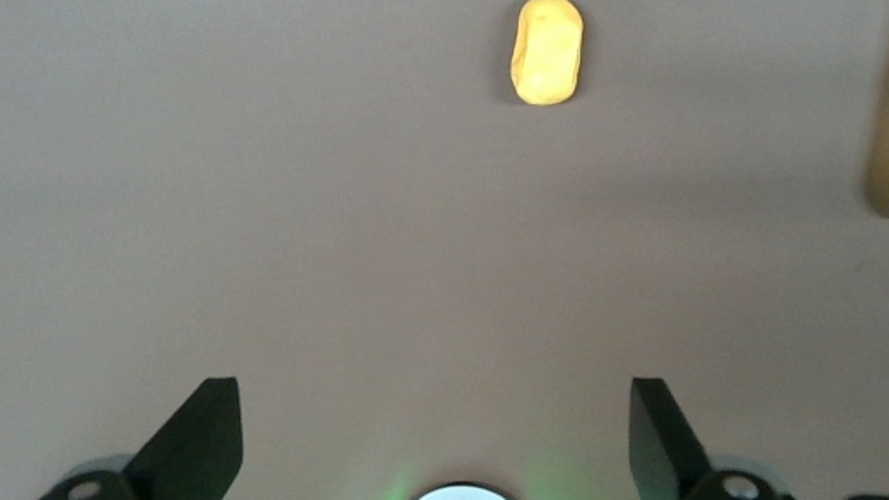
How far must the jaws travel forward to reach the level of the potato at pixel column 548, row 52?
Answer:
39.6 cm
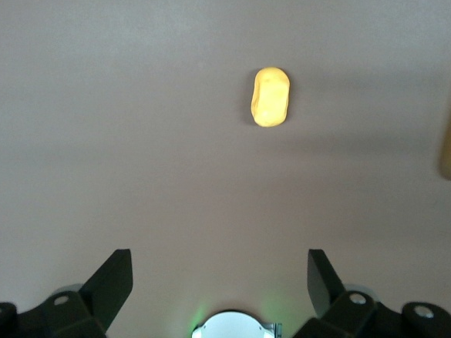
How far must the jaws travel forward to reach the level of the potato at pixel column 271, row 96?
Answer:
30.3 cm
